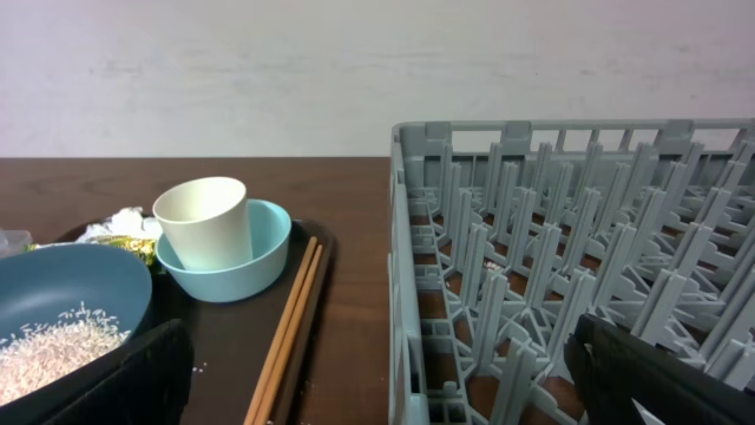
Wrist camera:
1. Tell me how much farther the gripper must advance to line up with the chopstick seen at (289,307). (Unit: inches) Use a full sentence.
To be level with the chopstick seen at (289,307), the gripper must still advance 7.5 inches.
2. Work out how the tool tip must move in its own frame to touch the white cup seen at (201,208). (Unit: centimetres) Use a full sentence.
The TCP reaches the white cup seen at (201,208) after a tool-frame translation of 15.8 centimetres left, 7.1 centimetres down and 24.3 centimetres forward.
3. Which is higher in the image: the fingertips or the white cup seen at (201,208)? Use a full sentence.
The white cup seen at (201,208) is higher in the image.
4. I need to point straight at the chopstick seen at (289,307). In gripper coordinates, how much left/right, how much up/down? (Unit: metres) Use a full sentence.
Aligning the claw with the chopstick seen at (289,307) in gripper coordinates takes 0.074 metres left and 0.141 metres down.
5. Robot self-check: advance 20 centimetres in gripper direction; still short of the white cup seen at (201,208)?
Yes.
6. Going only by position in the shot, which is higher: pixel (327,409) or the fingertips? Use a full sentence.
In the shot, the fingertips appear higher than pixel (327,409).
